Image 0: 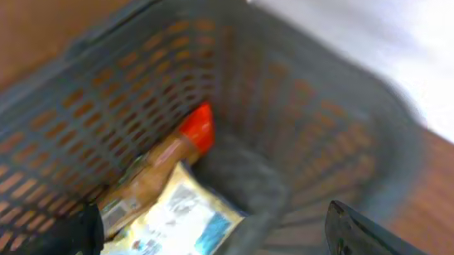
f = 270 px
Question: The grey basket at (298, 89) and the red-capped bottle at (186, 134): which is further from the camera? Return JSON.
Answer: {"estimate": "red-capped bottle"}

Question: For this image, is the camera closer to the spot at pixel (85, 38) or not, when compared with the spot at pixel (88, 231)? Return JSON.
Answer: {"estimate": false}

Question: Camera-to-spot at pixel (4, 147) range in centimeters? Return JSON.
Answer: {"estimate_cm": 26.0}

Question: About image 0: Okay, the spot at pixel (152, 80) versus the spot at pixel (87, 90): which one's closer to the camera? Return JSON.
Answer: {"estimate": "spot at pixel (87, 90)"}

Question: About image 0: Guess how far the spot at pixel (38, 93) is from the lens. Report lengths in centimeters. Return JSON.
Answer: {"estimate_cm": 25.2}

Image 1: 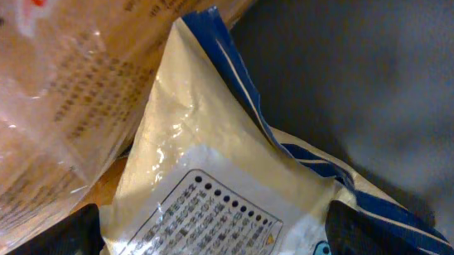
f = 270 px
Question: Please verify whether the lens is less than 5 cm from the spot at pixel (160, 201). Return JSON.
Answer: {"estimate": false}

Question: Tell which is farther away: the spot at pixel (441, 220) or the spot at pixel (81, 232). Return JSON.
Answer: {"estimate": "spot at pixel (441, 220)"}

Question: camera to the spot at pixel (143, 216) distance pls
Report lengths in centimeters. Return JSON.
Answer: {"estimate_cm": 8.3}

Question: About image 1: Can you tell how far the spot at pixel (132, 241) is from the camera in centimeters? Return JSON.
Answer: {"estimate_cm": 8.3}

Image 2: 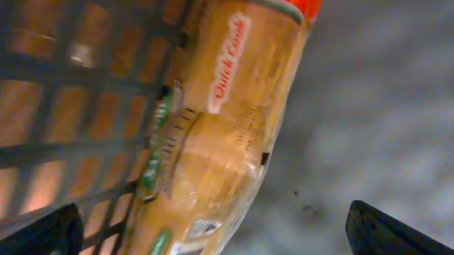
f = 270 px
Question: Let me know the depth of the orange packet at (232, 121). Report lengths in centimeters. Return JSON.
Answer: {"estimate_cm": 15.4}

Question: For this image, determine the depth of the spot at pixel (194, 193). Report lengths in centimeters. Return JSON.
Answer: {"estimate_cm": 15.6}

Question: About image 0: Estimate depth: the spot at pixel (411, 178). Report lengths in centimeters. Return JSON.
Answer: {"estimate_cm": 20.3}

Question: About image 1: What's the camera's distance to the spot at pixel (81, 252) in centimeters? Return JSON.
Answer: {"estimate_cm": 8.2}

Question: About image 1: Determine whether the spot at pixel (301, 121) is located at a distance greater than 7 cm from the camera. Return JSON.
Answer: {"estimate": true}

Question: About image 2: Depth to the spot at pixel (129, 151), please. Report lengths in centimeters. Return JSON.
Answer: {"estimate_cm": 17.7}

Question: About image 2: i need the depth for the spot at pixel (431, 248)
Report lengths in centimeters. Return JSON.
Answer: {"estimate_cm": 6.7}

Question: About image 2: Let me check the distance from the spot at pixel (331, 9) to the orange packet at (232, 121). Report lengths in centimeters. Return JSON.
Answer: {"estimate_cm": 11.6}

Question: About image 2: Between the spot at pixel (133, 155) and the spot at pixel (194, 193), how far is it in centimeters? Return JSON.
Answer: {"estimate_cm": 5.5}

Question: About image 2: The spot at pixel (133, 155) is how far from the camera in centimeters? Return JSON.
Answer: {"estimate_cm": 18.1}

